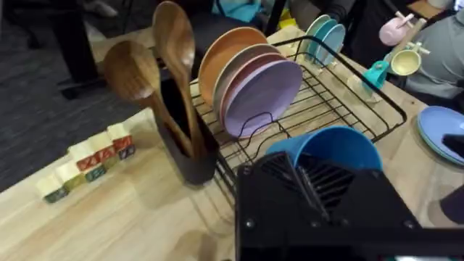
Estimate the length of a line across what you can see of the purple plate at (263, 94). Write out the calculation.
Real span ≈ 17.3 cm
Edge pixels: (226, 130), (297, 64)
Apparent span = √((297 − 226)² + (130 − 64)²) = 97 px
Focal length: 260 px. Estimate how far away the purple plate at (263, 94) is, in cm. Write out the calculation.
Depth = focal length × real span ÷ apparent span = 260 × 17.3 ÷ 97 = 46.4 cm
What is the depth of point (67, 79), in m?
1.68
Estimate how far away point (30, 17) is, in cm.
201.1
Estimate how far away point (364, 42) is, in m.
1.17
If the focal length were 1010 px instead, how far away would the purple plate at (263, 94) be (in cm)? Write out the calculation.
Depth = focal length × real span ÷ apparent span = 1010 × 17.3 ÷ 97 = 180.1 cm
